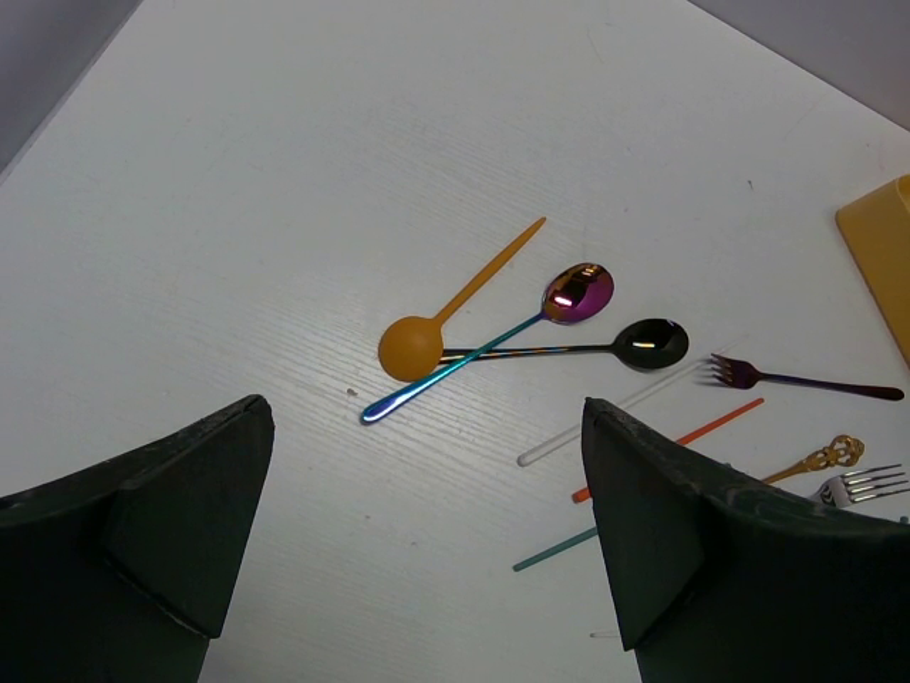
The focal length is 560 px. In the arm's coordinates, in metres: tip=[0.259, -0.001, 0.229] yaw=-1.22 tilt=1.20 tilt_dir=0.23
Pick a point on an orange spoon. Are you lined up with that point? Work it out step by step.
Orange spoon: at (413, 342)
Spot straight below the gripper: (336, 472)
Offset right in the picture ≈ 0.044 m
Offset up in the picture ≈ 0.085 m
Picture right, in the arm's axes = (cos(yaw), sin(yaw)) = (cos(-1.22), sin(-1.22)) = (0.344, -0.939)
Picture up, in the arm's axes = (-sin(yaw), cos(yaw)) = (0.939, 0.344)
Move = offset right × picture right + offset up × picture up = 0.044 × (0.344, -0.939) + 0.085 × (0.939, 0.344) = (0.095, -0.012) m
New position = tip + move = (0.259, -0.001) + (0.095, -0.012) = (0.354, -0.013) m
Length of the move = √(0.095² + (-0.012)²) = 0.096 m
Lined up (within 0.02 m)? 0.096 ≥ 0.02, so no
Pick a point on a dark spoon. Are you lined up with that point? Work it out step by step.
Dark spoon: at (656, 342)
Spot straight below the gripper: (336, 472)
Offset right in the picture ≈ 0.225 m
Offset up in the picture ≈ 0.097 m
Picture right, in the arm's axes = (cos(yaw), sin(yaw)) = (cos(-1.22), sin(-1.22)) = (0.344, -0.939)
Picture up, in the arm's axes = (-sin(yaw), cos(yaw)) = (0.939, 0.344)
Move = offset right × picture right + offset up × picture up = 0.225 × (0.344, -0.939) + 0.097 × (0.939, 0.344) = (0.168, -0.178) m
New position = tip + move = (0.259, -0.001) + (0.168, -0.178) = (0.427, -0.179) m
Length of the move = √(0.168² + (-0.178)²) = 0.245 m
Lined up (within 0.02 m)? 0.245 ≥ 0.02, so no
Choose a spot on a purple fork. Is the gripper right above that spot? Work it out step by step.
Purple fork: at (734, 373)
Spot straight below the gripper: (336, 472)
Offset right in the picture ≈ 0.308 m
Offset up in the picture ≈ 0.083 m
Picture right, in the arm's axes = (cos(yaw), sin(yaw)) = (cos(-1.22), sin(-1.22)) = (0.344, -0.939)
Picture up, in the arm's axes = (-sin(yaw), cos(yaw)) = (0.939, 0.344)
Move = offset right × picture right + offset up × picture up = 0.308 × (0.344, -0.939) + 0.083 × (0.939, 0.344) = (0.184, -0.261) m
New position = tip + move = (0.259, -0.001) + (0.184, -0.261) = (0.443, -0.262) m
Length of the move = √(0.184² + (-0.261)²) = 0.319 m
Lined up (within 0.02 m)? 0.319 ≥ 0.02, so no
